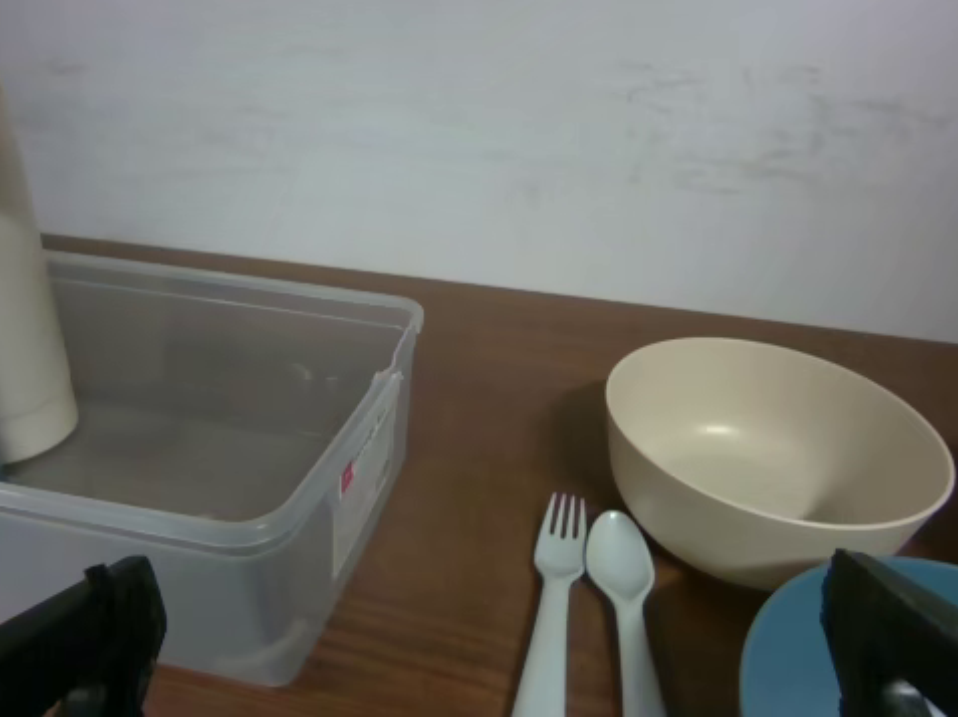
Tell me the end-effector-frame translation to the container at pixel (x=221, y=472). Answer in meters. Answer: left: 0.149 m, down: 0.148 m, forward: 0.240 m
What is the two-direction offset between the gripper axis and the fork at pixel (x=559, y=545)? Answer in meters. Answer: right: 0.041 m, down: 0.154 m
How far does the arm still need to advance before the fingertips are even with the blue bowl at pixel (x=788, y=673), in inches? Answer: roughly 3.5 in
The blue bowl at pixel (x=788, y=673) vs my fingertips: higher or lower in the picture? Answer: lower
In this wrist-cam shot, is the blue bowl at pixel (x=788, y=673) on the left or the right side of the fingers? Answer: right
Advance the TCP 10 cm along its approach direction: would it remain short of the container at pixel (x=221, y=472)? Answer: yes
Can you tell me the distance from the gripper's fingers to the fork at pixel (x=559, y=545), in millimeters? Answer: roughly 246 mm
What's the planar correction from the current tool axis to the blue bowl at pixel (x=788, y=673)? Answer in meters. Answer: right: 0.109 m, down: 0.126 m
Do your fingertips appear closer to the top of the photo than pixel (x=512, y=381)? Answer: no
